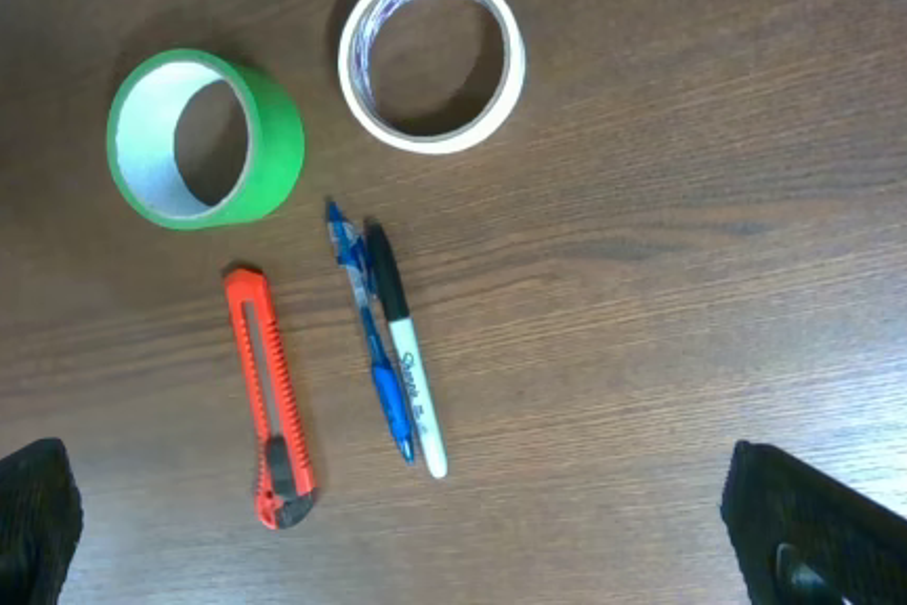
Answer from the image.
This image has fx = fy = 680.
1. Is the orange utility knife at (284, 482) left or right of the gripper, and by how much?
That's 7.0 centimeters left.
2. Would moving the gripper 37 centimeters in its pointing direction leave it still before the orange utility knife?
No
3. Tell me whether the jaws would still fall short of the green-edged tape roll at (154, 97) once pushed 70 centimeters along their axis.
No
4. How much left-right adjustment before the fingers are lined up with the green-edged tape roll?
For the green-edged tape roll: 13.8 centimeters left.
